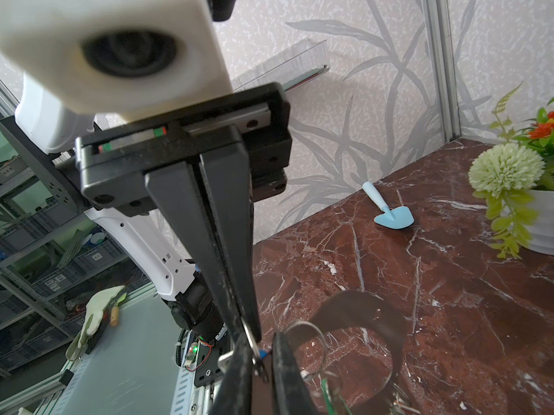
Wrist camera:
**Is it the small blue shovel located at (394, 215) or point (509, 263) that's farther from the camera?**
small blue shovel located at (394, 215)

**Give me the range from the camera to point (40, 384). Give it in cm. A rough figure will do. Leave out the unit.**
58

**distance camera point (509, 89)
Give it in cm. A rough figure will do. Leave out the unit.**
56

